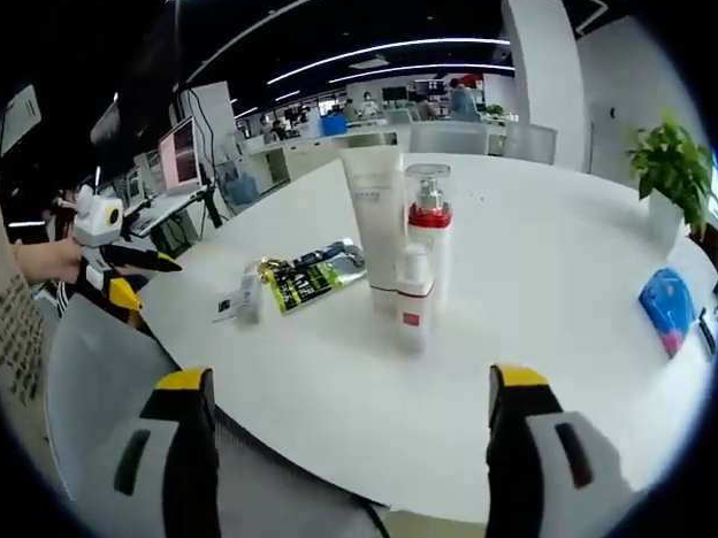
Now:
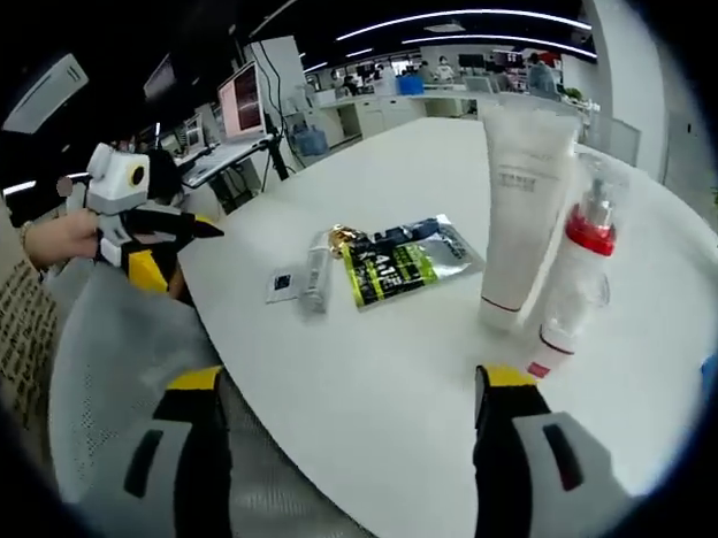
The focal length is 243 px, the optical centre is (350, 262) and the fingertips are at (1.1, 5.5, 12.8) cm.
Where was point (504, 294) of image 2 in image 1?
[382, 279]
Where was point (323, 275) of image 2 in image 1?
[254, 294]
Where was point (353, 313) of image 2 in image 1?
[280, 318]
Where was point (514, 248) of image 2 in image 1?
[377, 244]
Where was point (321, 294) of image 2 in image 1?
[254, 308]
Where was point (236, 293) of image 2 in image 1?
[188, 319]
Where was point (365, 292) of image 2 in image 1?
[287, 302]
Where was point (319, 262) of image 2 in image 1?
[250, 284]
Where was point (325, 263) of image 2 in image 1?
[255, 285]
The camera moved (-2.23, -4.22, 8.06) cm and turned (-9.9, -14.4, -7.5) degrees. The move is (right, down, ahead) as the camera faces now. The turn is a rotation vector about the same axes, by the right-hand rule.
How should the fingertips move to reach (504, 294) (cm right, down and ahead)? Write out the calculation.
In image 1: (382, 279)
Lens distortion: too large to triangulate
Estimated depth ≈ 16.3 cm
Right of the camera ≈ 12.2 cm
Down from the camera ≈ 2.6 cm
From the fingertips = (right, down, depth) − fingertips = (12.2, 2.6, 16.3) − (1.1, 5.5, 12.8) = (11.1, -2.9, 3.5) cm
Between the fingers? no
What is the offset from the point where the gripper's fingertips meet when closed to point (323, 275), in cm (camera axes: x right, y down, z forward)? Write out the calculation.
In image 1: (254, 294)
Lens distortion: small
Corrected for the turn = (254, 294) rotated by (9.9, 14.4, 7.5) degrees = (319, 243)
Shift in y = 243 − 275 = -32 px
Pixels from centre = 243 − 262 = -19 px
Depth = (focal length × move down − pixels from centre × move ahead) ÷ shift = (243 × (-4.22) − (-19) × 8.06) ÷ (-32) = (-1025.46 − (-153.14)) ÷ (-32) = -872.32 ÷ (-32) = 27.3 cm
Right of the camera = (x − centre x) × depth ÷ focal length = (323 − 350) × 27.3 ÷ 243 = -3.0 cm
Down from the camera = (y − centre y) × depth ÷ focal length = (275 − 262) × 27.3 ÷ 243 = 1.5 cm
From the fingertips = (right, down, depth) − fingertips = (-3.0, 1.5, 27.3) − (1.1, 5.5, 12.8) = (-4.1, -4.0, 14.5) cm
Between the fingers? no
